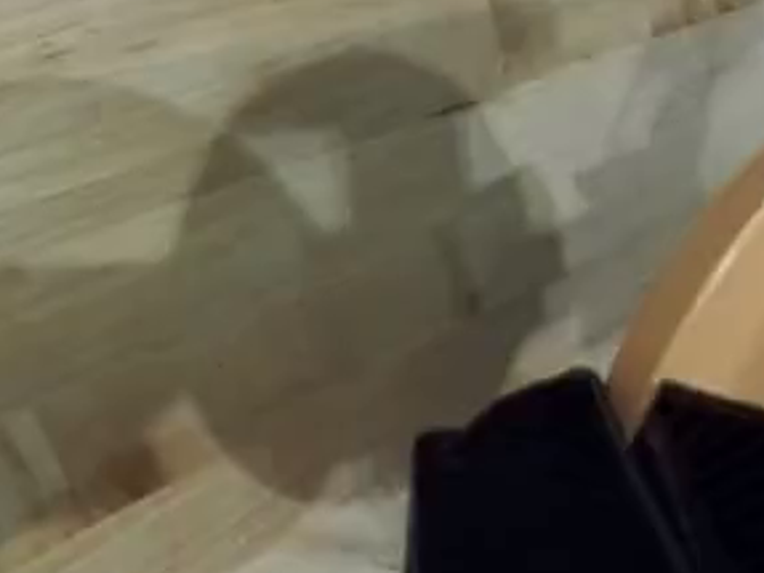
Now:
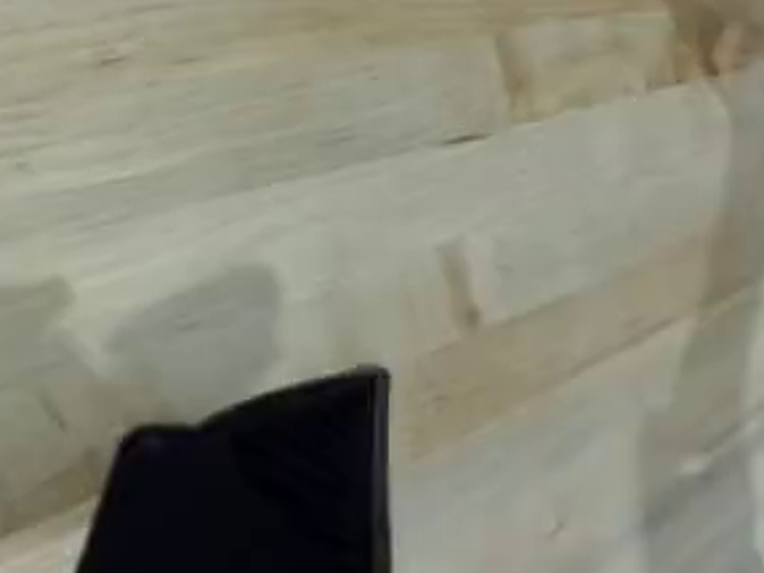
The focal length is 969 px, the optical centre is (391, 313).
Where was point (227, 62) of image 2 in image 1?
[185, 45]
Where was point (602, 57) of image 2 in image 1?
[606, 2]
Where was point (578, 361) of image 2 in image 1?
[588, 335]
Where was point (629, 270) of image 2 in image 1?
[639, 233]
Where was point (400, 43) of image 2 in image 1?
[381, 7]
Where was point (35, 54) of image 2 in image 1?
out of view
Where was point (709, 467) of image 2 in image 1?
hidden
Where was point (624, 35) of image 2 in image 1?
out of view
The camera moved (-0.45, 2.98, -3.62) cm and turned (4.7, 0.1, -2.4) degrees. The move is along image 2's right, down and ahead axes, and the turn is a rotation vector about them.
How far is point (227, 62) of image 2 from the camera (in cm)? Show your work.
In image 1: (185, 45)
Lens distortion: small
Without the rotation = (185, 45) rotated by (-4.7, -0.1, 2.4) degrees = (197, 121)
Shift in y = 121 - 62 = 59 px
Pixels from centre = 121 - 313 = -192 px
Depth = (focal length * move down - pixels from centre * move ahead) / shift = (969 * 2.98 - (-192) * (-3.62)) / 59 = (2887.62 - 695.04) / 59 = 2192.58 / 59 = 37.2 cm
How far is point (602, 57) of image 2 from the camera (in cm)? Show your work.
In image 1: (606, 2)
Lens distortion: small
Without the rotation = (606, 2) rotated by (-4.7, -0.1, 2.4) degrees = (610, 97)
Shift in y = 97 - 57 = 40 px
Pixels from centre = 97 - 313 = -216 px
Depth = (focal length * move down - pixels from centre * move ahead) / shift = (969 * 2.98 - (-216) * (-3.62)) / 40 = (2887.62 - 781.92) / 40 = 2105.7 / 40 = 52.6 cm
